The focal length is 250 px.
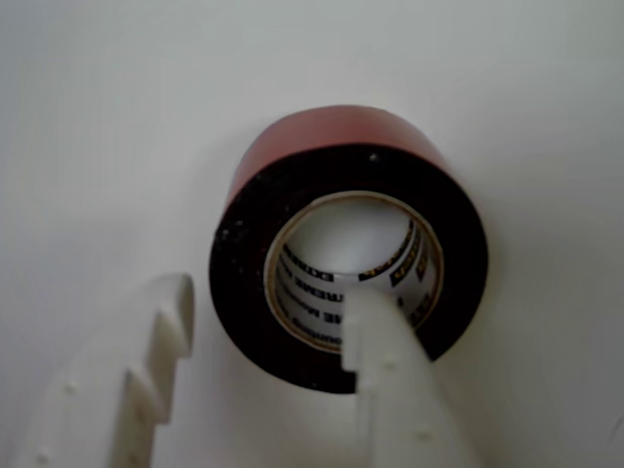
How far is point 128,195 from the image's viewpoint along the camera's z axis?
13.7 cm

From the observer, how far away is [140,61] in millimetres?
130

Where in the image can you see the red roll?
(328,131)

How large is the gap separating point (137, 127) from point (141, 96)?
1.7 centimetres

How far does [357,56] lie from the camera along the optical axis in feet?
0.43

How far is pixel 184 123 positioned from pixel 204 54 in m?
0.04

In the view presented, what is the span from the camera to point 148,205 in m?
0.14

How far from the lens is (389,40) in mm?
132

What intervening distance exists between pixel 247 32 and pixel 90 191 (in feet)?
0.40

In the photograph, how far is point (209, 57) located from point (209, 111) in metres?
0.03

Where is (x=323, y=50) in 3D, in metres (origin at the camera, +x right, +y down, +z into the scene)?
(0.006, -0.097, 0.132)

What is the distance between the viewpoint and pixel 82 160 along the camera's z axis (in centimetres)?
13.4

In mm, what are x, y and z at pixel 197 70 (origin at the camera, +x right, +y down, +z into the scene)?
(-62, -88, 132)

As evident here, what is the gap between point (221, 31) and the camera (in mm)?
130

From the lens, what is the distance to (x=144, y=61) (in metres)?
0.13
